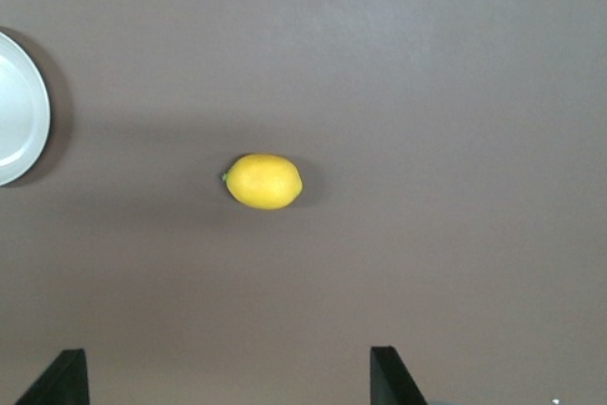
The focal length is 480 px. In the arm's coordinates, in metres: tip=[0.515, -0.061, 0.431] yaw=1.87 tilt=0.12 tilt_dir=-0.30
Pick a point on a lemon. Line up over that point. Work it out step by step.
Lemon: pixel (265, 182)
Going straight down, the gripper lands at: (271, 157)
Error right in the picture ~ -0.006 m
Error up in the picture ~ -0.025 m
Picture right, in the arm's axes = (cos(yaw), sin(yaw)) = (cos(1.87), sin(1.87)) = (-0.295, 0.956)
Picture up, in the arm's axes = (-sin(yaw), cos(yaw)) = (-0.956, -0.295)
Move = error right * picture right + error up * picture up = -0.006 * (-0.295, 0.956) + (-0.025) * (-0.956, -0.295) = (0.026, 0.002) m
New position = tip + move = (0.515, -0.061) + (0.026, 0.002) = (0.541, -0.059) m
Distance to move = sqrt(0.026**2 + 0.002**2) = 0.026 m
Lined up already (within 0.02 m)? 0.026 >= 0.02, so no
